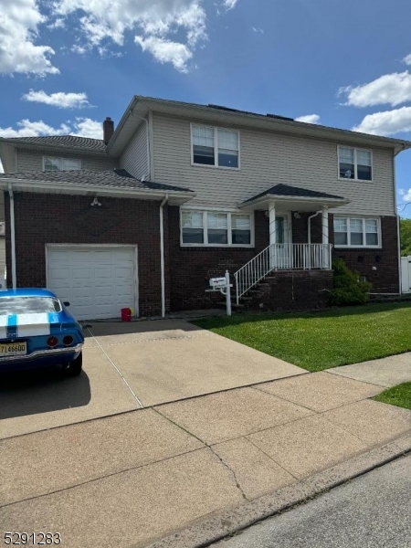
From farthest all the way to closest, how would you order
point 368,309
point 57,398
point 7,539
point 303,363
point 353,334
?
1. point 368,309
2. point 353,334
3. point 303,363
4. point 57,398
5. point 7,539

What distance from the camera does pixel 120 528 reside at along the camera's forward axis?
251 centimetres

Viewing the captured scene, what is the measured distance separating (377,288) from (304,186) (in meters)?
5.59

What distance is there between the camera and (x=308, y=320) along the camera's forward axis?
10.4 meters

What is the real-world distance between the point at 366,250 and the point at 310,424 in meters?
14.1

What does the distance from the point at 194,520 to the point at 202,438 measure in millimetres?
1183

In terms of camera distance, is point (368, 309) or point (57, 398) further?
point (368, 309)

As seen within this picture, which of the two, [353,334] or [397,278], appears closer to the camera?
[353,334]

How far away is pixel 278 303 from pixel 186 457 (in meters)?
9.38

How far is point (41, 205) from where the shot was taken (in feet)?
34.2

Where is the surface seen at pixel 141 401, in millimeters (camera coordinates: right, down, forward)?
(-815, 1613, 4816)

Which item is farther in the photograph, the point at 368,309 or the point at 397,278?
the point at 397,278

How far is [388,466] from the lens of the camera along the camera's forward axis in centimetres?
334

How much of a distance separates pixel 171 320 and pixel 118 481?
7.99 metres

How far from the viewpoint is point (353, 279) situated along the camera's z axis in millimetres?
14180

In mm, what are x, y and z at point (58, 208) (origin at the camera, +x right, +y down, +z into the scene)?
(-4073, -1814, 10570)

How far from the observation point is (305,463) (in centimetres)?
334

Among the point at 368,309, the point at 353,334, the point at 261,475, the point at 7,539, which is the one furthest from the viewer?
the point at 368,309

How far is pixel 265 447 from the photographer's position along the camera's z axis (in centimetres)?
362

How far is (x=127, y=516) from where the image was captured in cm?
263

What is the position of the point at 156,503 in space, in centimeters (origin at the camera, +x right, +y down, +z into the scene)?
(-36, 167, 277)

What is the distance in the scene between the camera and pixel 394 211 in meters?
17.4

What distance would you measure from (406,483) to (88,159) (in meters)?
17.0
